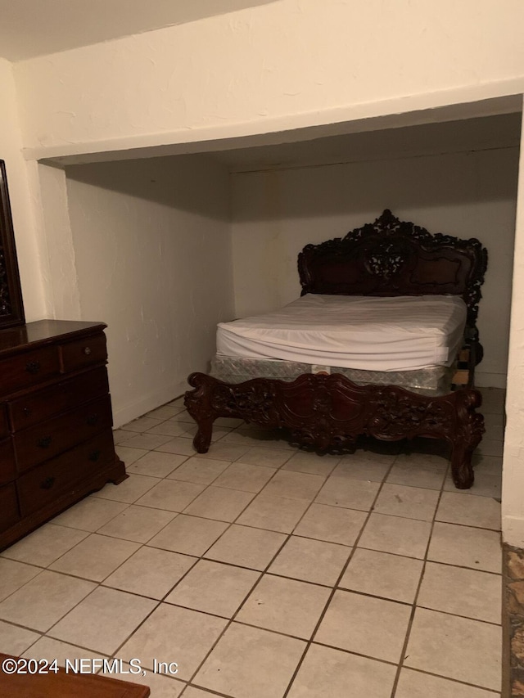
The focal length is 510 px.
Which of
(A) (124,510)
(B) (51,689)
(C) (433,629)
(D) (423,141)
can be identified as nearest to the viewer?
(B) (51,689)

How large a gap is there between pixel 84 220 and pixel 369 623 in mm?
2989

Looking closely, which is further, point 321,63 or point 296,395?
point 296,395

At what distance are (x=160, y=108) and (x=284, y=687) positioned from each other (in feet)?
8.30

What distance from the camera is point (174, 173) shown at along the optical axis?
4562mm

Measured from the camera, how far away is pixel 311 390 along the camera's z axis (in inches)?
120

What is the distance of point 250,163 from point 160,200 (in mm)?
1357

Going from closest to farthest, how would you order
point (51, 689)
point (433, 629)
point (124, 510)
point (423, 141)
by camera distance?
point (51, 689)
point (433, 629)
point (124, 510)
point (423, 141)

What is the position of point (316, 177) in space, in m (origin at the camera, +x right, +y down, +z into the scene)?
(0.55, -1.73, 5.17)

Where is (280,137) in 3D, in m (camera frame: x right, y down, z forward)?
(0.09, -1.03, 2.51)

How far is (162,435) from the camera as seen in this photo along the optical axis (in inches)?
148

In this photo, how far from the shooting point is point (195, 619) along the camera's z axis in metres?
1.92

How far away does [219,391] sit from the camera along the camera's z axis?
10.9 ft

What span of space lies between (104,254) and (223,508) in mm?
2083

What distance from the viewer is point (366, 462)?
3.17 m

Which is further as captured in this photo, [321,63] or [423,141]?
[423,141]

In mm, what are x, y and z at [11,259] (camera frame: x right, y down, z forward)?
(-1401, -498, 2867)

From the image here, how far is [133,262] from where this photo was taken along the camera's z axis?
13.3 ft

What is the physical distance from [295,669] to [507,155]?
14.2ft

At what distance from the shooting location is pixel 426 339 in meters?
2.90

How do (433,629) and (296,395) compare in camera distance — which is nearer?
(433,629)

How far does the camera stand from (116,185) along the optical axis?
384cm

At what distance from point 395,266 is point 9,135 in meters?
3.31
